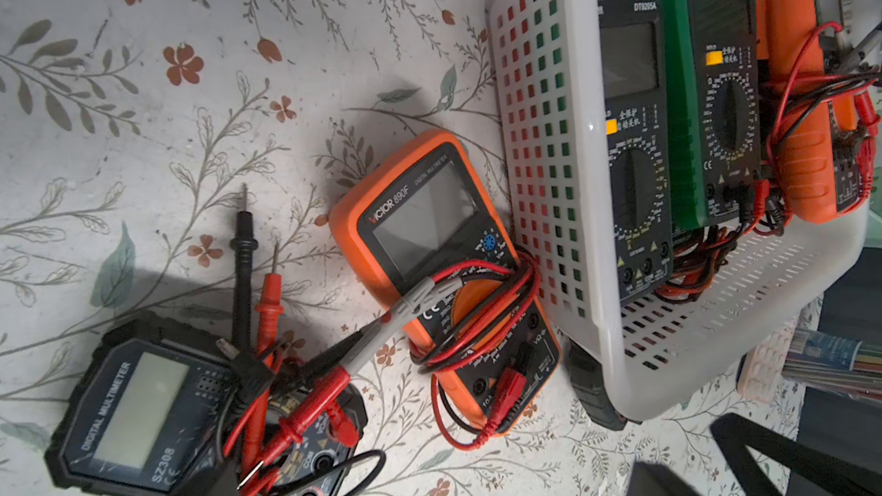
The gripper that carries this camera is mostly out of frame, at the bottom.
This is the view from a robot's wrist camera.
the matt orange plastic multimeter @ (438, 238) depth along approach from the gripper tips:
13.6 cm
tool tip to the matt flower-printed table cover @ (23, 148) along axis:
10.1 cm
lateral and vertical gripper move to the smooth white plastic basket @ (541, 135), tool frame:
right: 6.3 cm / up: 3.6 cm
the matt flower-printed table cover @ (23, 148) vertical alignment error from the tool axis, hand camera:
up: 4.7 cm
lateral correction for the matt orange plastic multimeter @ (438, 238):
right: 0.6 cm
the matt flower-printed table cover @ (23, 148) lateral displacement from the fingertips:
left: 15.8 cm
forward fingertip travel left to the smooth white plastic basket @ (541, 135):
16.9 cm
